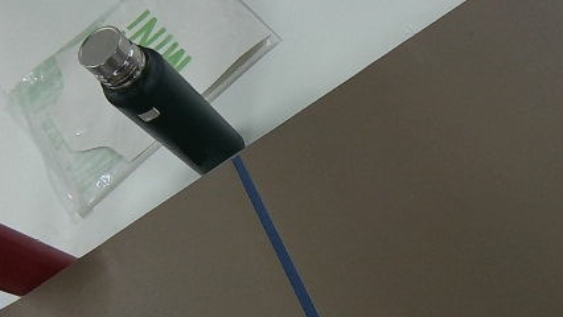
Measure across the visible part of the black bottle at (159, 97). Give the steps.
Physical span: about 6.5 cm
Endpoints: (135, 122), (180, 77)
Span in pixels = sqrt((180 - 135)^2 + (122 - 77)^2) = 64 px
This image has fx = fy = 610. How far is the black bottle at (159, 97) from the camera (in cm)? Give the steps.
Distance = focal length * physical span / span in pixels = 610 * 6.5 / 64 = 62.0 cm
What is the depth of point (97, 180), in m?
0.825
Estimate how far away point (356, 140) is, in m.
0.595
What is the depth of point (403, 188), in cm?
55.8
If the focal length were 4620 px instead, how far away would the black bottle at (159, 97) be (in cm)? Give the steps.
Distance = focal length * physical span / span in pixels = 4620 * 6.5 / 64 = 469.2 cm
